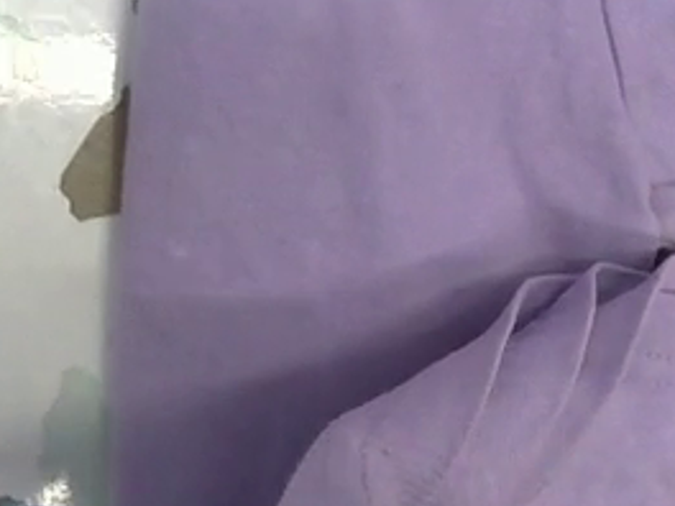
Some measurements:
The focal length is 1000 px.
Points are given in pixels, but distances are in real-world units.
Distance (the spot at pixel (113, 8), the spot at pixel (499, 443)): 10 centimeters
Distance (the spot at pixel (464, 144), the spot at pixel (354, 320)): 4 centimeters
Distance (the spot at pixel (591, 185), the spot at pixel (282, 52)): 7 centimeters
